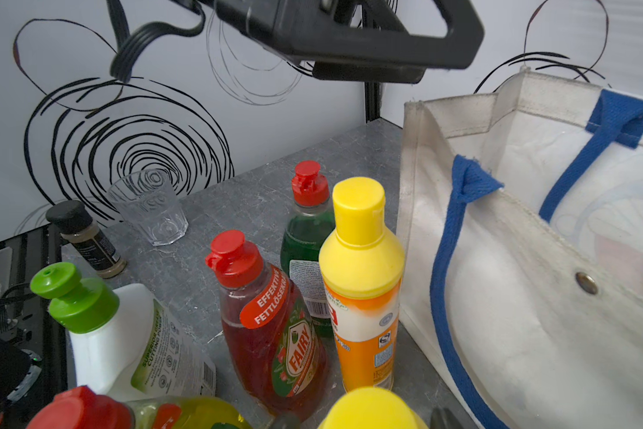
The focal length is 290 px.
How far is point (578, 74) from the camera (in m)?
0.451
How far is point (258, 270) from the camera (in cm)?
19.4
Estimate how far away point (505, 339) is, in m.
0.224
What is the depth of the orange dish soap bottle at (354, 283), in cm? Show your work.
True size ≈ 4.5 cm
Opposite edges: (325, 285), (400, 281)
Size in pixels = sqrt((400 - 325)^2 + (285 - 281)^2) = 75 px
Distance from the camera = focal length * true size / size in pixels = 290 * 4.5 / 75 = 17.4 cm
